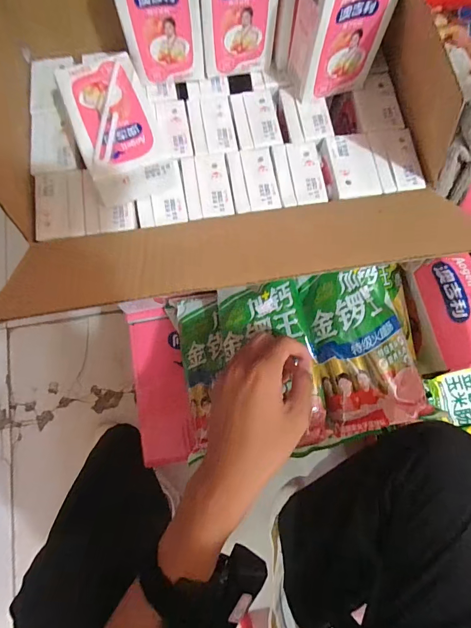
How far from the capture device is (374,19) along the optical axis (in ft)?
0.896

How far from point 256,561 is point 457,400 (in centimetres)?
48.7

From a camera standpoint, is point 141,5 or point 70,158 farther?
point 70,158

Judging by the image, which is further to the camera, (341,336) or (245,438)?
(341,336)

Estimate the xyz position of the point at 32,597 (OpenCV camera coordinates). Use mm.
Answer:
(-194, 271, 334)

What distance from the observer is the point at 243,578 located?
0.286 metres

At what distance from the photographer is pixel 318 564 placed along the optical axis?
59.3 cm

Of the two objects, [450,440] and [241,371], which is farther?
[450,440]

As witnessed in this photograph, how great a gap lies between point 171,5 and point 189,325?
12.12 inches

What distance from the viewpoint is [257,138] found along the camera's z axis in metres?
0.325

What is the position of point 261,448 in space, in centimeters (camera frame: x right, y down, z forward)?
(2.1, 10.7, 27.7)

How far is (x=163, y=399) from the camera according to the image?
51.7cm

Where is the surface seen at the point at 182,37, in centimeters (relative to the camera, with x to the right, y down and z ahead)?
(-4.5, -23.6, 29.8)

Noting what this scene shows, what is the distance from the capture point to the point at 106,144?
0.270m

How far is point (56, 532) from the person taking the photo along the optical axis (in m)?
0.377

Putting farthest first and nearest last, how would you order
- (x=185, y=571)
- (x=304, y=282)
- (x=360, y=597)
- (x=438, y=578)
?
(x=360, y=597), (x=438, y=578), (x=304, y=282), (x=185, y=571)

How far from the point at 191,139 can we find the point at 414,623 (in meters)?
0.587

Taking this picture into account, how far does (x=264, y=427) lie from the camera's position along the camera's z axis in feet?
0.920

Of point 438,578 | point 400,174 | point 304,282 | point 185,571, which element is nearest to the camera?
point 185,571

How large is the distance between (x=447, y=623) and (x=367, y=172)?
503 millimetres

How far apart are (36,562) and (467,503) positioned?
49.0cm

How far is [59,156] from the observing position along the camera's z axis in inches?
12.37

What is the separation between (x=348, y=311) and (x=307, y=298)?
0.048m
